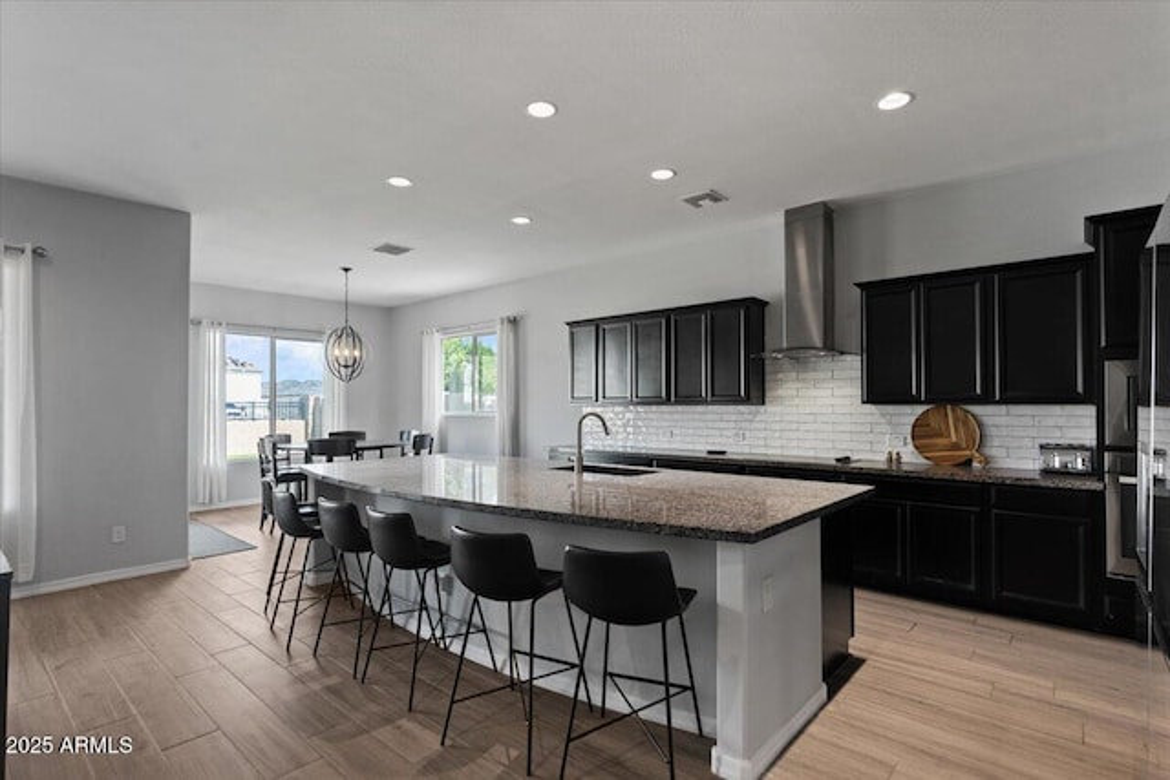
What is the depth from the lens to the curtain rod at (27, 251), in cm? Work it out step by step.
Edges: (0, 246), (49, 253)
Real size across the view: about 34.6 cm
Apparent size = sqrt((49 - 0)^2 + (253 - 246)^2) = 49 px
Focal length: about 610 px
Depth = focal length * real size / apparent size = 610 * 34.6 / 49 = 430.7 cm
